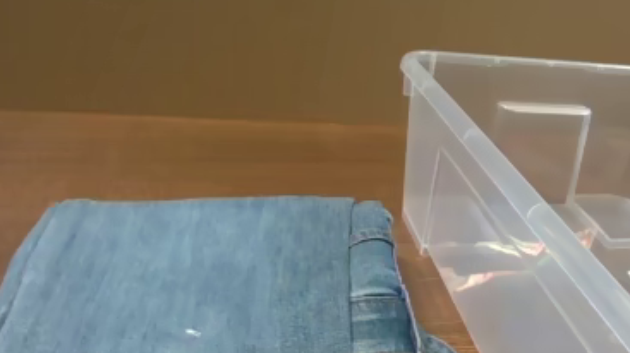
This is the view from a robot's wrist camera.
the spot at pixel (625, 261) depth value:
43.1 centimetres
estimated 3D distance, the spot at pixel (565, 23) to the spot at pixel (618, 239):
26.0 centimetres
direct distance the spot at pixel (613, 125)–the spot at pixel (400, 340):
33.0 centimetres
the spot at pixel (565, 23) depth from viewpoint:
58.7 centimetres
sensor-to-spot at pixel (400, 340) distance:
27.7 centimetres
true distance the spot at pixel (62, 165) to the spot at pixel (83, 122):
9.2 centimetres
depth reading for the spot at pixel (83, 122):
59.5 centimetres
